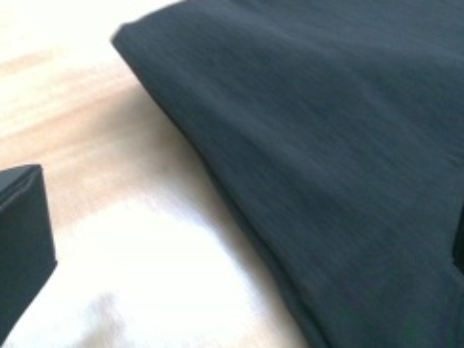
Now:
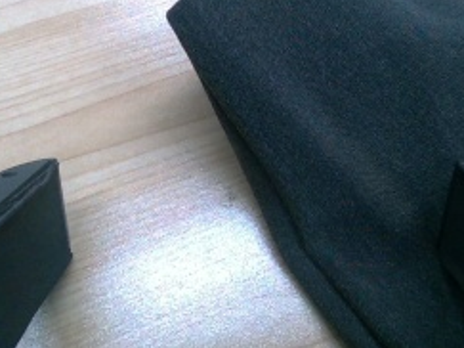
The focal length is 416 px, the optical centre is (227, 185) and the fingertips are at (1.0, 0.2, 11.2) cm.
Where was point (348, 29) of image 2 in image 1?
[244, 48]
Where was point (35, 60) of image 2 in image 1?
[21, 83]
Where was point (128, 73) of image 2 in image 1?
[91, 90]
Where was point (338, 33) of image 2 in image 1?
[237, 51]
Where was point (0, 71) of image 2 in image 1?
out of view
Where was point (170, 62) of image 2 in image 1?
[120, 81]
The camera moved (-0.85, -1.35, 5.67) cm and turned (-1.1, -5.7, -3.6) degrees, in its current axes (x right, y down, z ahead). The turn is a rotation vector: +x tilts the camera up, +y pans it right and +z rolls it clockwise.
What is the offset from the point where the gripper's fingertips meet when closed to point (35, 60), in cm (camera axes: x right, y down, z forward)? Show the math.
Match in image 1: (21, 83)
Lens distortion: small
With the camera's turn undone = (21, 83) rotated by (1.1, 5.7, 3.6) degrees = (76, 68)
Shift in x = 76 - 35 = 41 px
Pixels from centre = 76 - 227 = -151 px
Depth = (focal length × move right - pixels from centre × move ahead) / shift = (416 × (-0.85) - (-151) × 5.67) / 41 = (-353.6 - (-856.17)) / 41 = 502.57 / 41 = 12.3 cm
Right of the camera = (x - centre x) × depth / focal length = (35 - 227) × 12.3 / 416 = -5.7 cm
Down from the camera = (y - centre y) × depth / focal length = (60 - 185) × 12.3 / 416 = -3.7 cm
From the fingertips = (right, down, depth) - fingertips = (-5.7, -3.7, 12.3) - (1.0, 0.2, 11.2) = (-6.7, -3.9, 1.1) cm
If I closed now, would that point be between the fingertips? no
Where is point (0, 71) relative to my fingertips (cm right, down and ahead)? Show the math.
Match in image 1: out of view, so can't triangulate
Depth by eye ≈ 12.0 cm
Right of the camera = (x - centre x) × depth / focal length = (0 - 227) × 12.0 / 416 = -6.5 cm
Down from the camera = (y - centre y) × depth / focal length = (71 - 185) × 12.0 / 416 = -3.3 cm
From the fingertips = (right, down, depth) - fingertips = (-6.5, -3.3, 12.0) - (1.0, 0.2, 11.2) = (-7.5, -3.5, 0.8) cm
If I closed now, would that point be between the fingertips? no
